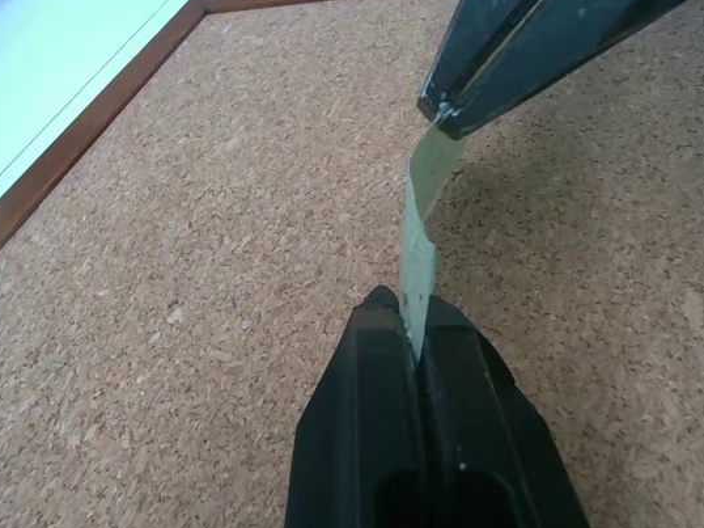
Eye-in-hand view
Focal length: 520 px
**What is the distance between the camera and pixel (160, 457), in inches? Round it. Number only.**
4

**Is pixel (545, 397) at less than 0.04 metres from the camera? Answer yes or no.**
No.

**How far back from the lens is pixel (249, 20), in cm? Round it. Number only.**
23

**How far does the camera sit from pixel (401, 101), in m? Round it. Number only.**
0.16

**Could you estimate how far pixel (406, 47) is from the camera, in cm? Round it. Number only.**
18

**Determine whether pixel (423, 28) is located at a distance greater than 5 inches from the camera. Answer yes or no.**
Yes.

